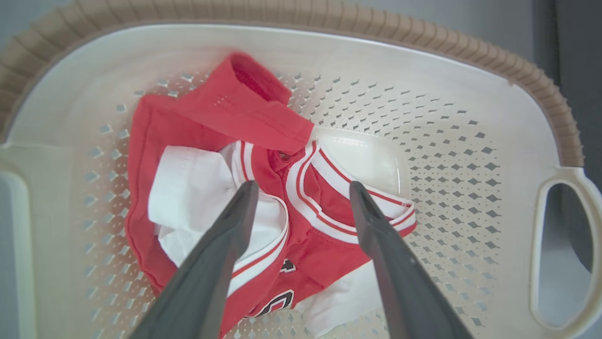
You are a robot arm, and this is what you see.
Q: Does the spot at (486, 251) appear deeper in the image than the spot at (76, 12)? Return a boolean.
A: True
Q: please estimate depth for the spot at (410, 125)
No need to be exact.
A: About 222 mm.
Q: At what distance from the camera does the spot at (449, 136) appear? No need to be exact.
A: About 200 mm.
